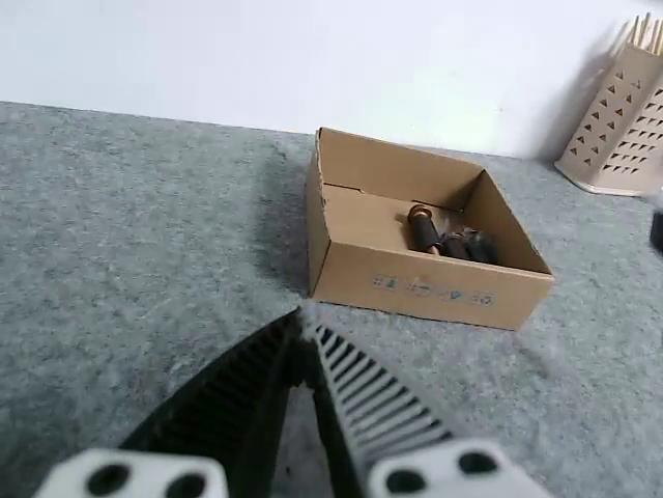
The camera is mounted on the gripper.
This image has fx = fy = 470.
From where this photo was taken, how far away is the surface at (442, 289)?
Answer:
0.300 m.
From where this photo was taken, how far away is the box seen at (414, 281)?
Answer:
0.295 m.
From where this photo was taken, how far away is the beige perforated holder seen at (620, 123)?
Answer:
0.536 m.
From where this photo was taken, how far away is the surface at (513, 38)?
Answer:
0.499 m.
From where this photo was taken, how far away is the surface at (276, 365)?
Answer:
0.108 m.
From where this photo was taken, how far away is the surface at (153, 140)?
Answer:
0.405 m.
